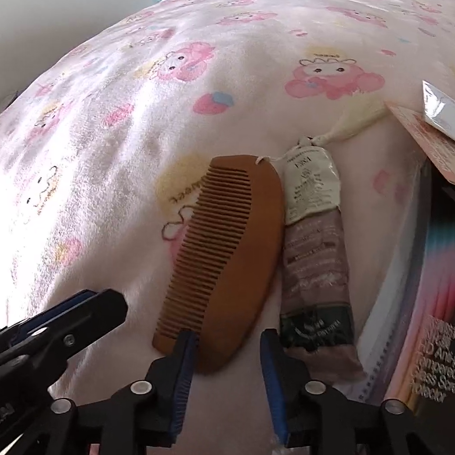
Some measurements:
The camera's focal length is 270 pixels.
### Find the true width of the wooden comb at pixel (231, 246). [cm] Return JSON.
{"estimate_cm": 5}

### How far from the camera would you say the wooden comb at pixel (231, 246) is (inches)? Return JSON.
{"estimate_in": 5}

